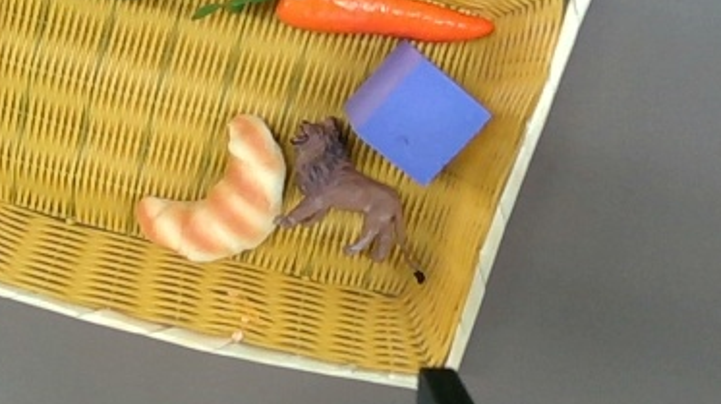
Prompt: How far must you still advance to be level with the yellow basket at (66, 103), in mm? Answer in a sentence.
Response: The axial distance from the jaws to the yellow basket at (66, 103) is 365 mm.

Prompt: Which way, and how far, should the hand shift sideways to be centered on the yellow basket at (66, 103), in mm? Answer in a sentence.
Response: The arm's lateral step to align the jaws with the yellow basket at (66, 103) is 117 mm left.

